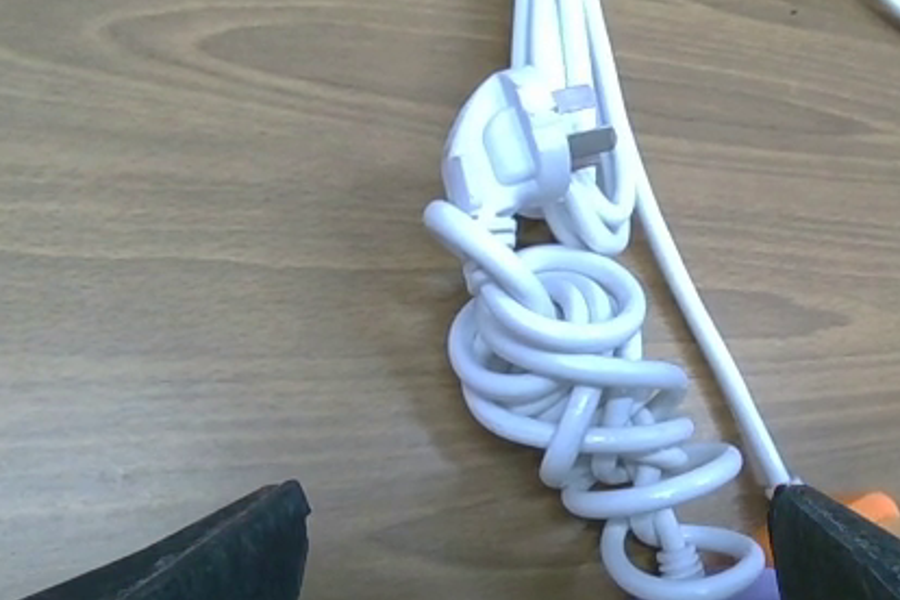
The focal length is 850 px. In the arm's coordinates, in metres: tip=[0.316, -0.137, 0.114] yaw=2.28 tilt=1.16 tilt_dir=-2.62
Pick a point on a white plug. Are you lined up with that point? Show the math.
White plug: at (518, 140)
Going straight down, the gripper lands at: (409, 543)
Offset right in the image ~ 0.010 m
Offset up in the image ~ 0.097 m
Image right, in the arm's axes = (cos(yaw), sin(yaw)) = (cos(2.28), sin(2.28)) = (-0.651, 0.759)
Image up, in the arm's axes = (-sin(yaw), cos(yaw)) = (-0.759, -0.651)
Move = offset right * image right + offset up * image up = 0.010 * (-0.651, 0.759) + 0.097 * (-0.759, -0.651) = (-0.080, -0.056) m
Goal = tip + move = (0.316, -0.137) + (-0.080, -0.056) = (0.236, -0.193) m
Length of the move = sqrt((-0.080)**2 + (-0.056)**2) = 0.098 m
Lined up (within 0.02 m)? 0.098 >= 0.02, so no
